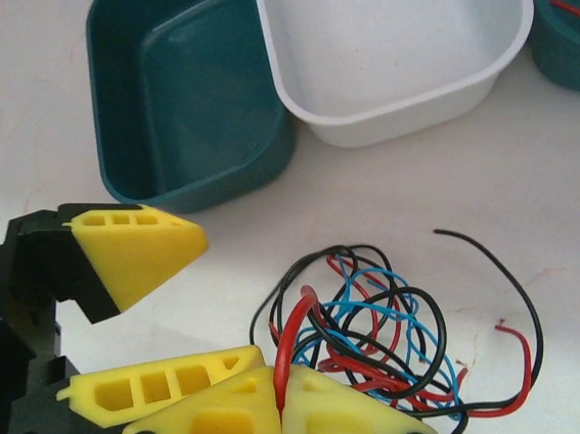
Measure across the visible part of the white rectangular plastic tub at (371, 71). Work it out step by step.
True size ≈ 14.2 cm
Edges: (273, 73), (498, 73)
Size in the image = 498 - 273 = 225 px
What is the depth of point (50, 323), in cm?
17.1
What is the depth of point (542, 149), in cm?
27.6
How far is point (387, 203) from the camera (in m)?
0.306
